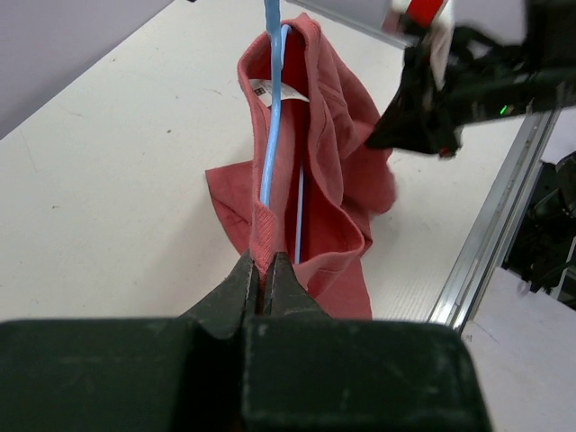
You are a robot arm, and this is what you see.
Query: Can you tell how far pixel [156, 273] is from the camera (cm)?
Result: 48.2 cm, roughly.
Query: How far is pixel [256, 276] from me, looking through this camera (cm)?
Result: It's 11.4 cm away.
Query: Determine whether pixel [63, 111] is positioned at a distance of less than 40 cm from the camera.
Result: No.
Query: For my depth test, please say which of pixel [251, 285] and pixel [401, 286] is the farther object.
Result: The farther one is pixel [401, 286].
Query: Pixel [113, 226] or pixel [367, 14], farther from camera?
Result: Pixel [367, 14] lies farther out.
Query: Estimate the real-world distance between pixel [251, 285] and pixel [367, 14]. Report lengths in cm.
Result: 76.0 cm
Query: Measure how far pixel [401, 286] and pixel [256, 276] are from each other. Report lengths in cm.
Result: 40.6 cm
